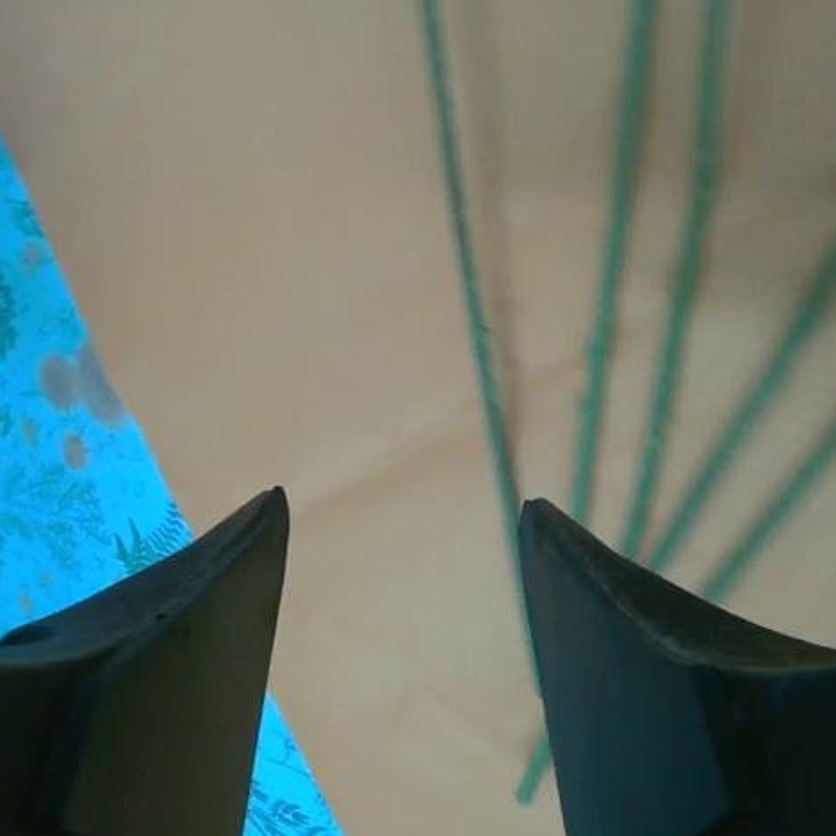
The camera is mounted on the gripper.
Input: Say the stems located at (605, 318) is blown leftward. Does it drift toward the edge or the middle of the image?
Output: the middle
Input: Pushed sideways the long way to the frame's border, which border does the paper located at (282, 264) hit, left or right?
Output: right
